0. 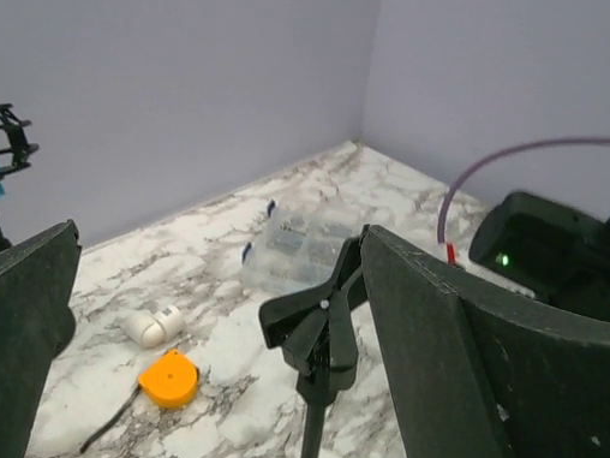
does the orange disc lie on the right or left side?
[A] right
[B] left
B
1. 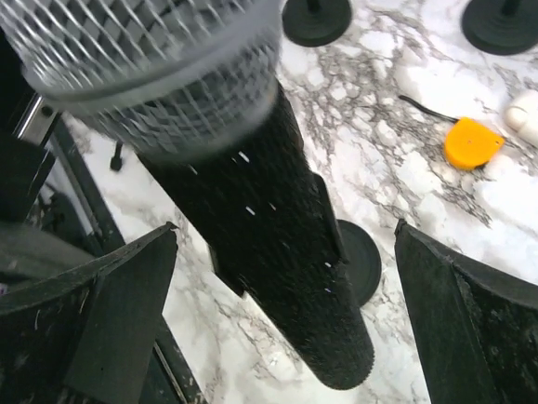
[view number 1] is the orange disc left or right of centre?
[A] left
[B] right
B
